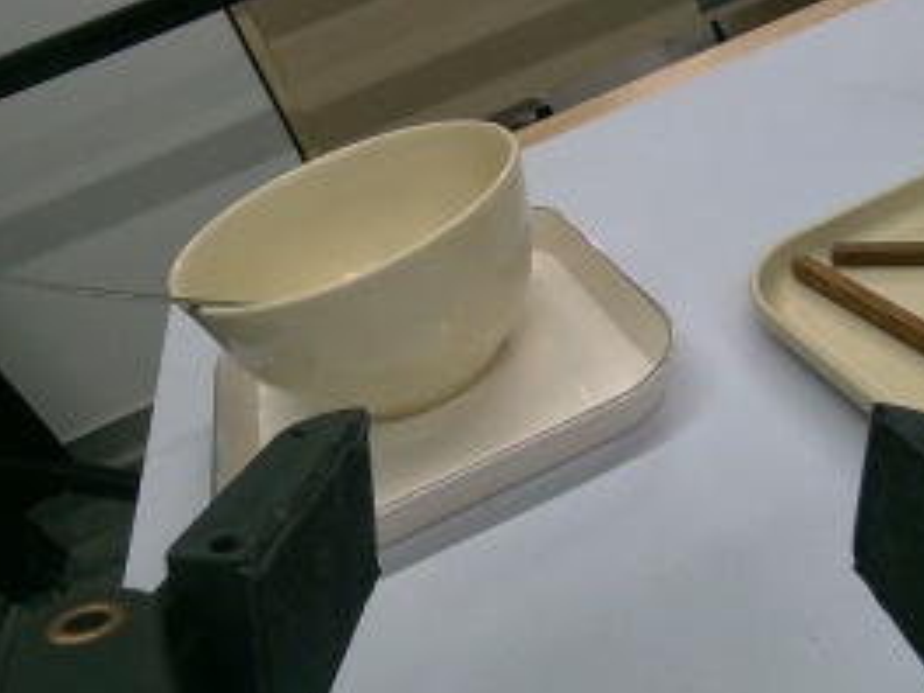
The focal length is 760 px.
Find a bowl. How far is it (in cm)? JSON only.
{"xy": [372, 211], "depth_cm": 30.0}
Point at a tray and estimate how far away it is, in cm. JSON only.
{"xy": [568, 390], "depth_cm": 24.9}
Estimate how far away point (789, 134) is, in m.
0.345
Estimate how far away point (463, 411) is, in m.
0.255
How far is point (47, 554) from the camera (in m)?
1.277
